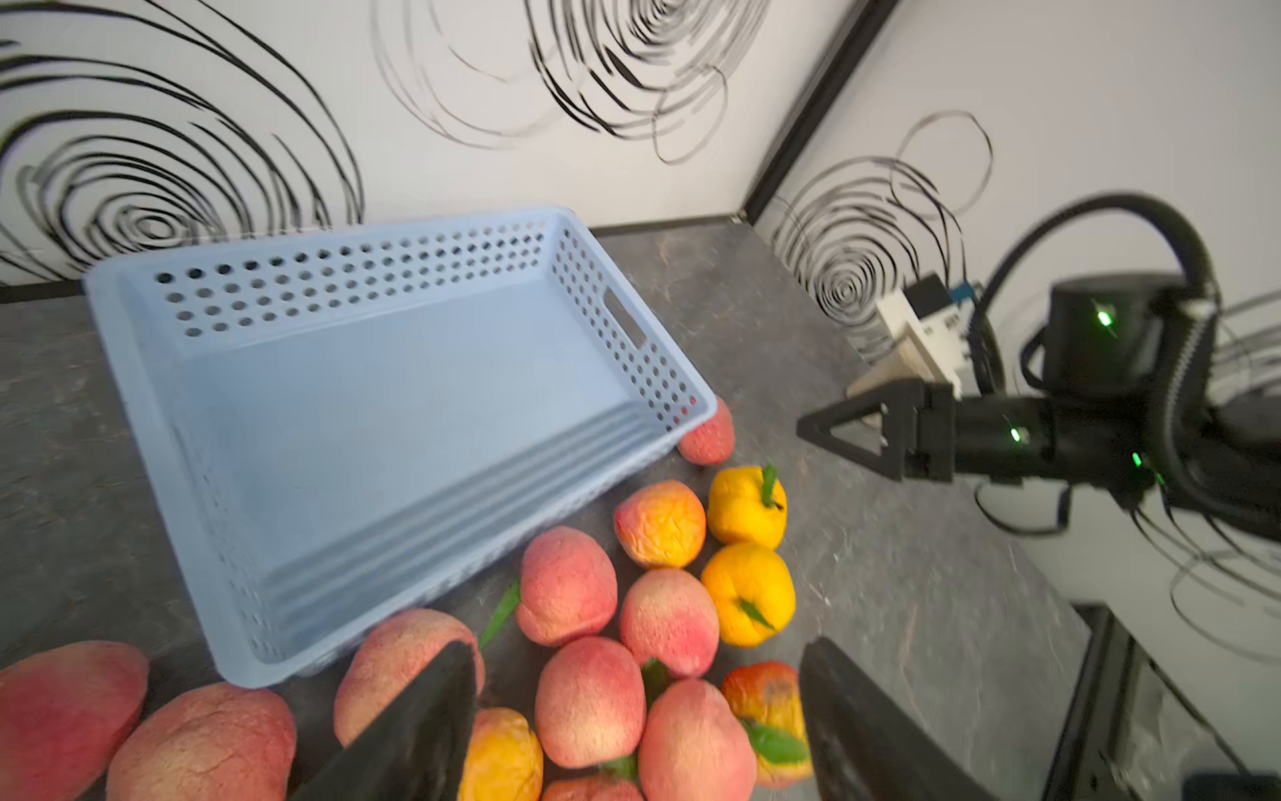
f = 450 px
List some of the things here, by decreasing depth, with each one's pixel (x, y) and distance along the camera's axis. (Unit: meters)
1. pink peach: [713, 442], 0.419 m
2. yellow fruit: [737, 512], 0.378 m
3. yellow fruit: [663, 524], 0.336 m
4. yellow fruit: [751, 588], 0.333 m
5. blue plastic basket: [334, 432], 0.332 m
6. yellow fruit: [767, 694], 0.295 m
7. pink peach: [668, 616], 0.293 m
8. pink peach: [568, 582], 0.281 m
9. pink peach: [692, 747], 0.252 m
10. pink peach: [590, 700], 0.250 m
11. pink peach: [394, 653], 0.232 m
12. yellow fruit: [504, 760], 0.229 m
13. pink peach: [219, 741], 0.196 m

